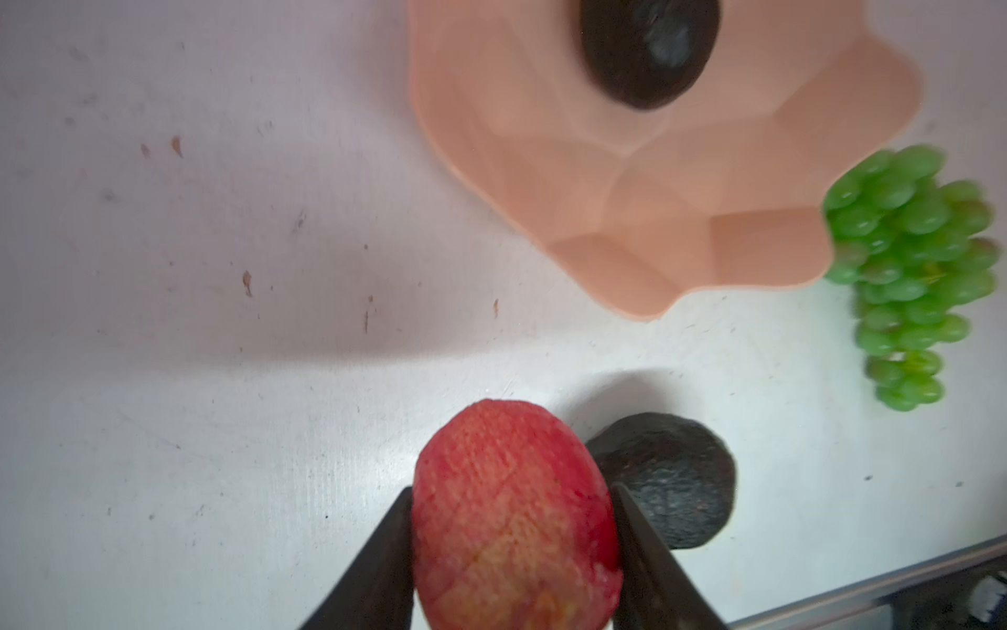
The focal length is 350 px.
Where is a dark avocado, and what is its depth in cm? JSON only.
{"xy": [648, 40], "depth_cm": 16.0}
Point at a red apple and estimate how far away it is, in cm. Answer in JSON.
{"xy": [515, 541], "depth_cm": 6.9}
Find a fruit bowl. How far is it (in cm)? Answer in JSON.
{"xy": [669, 202], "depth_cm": 20.1}
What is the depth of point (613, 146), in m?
0.20
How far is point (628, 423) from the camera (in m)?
0.20
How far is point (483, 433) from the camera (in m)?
0.08
